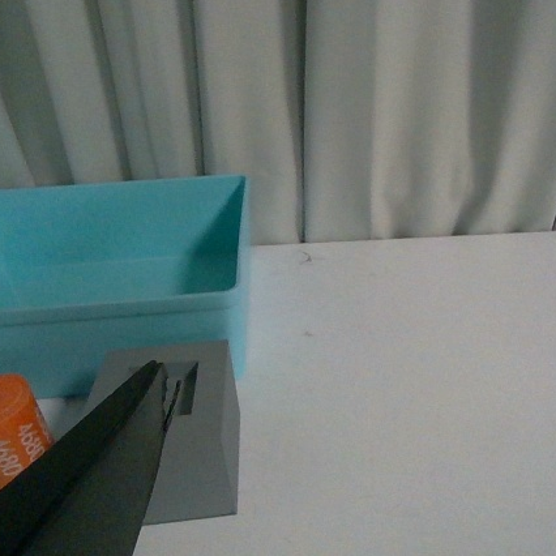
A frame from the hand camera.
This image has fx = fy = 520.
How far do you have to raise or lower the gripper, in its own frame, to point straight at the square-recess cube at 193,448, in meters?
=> down: 0.188
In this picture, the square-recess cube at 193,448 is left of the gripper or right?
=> left
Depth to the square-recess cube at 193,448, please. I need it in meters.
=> 0.308
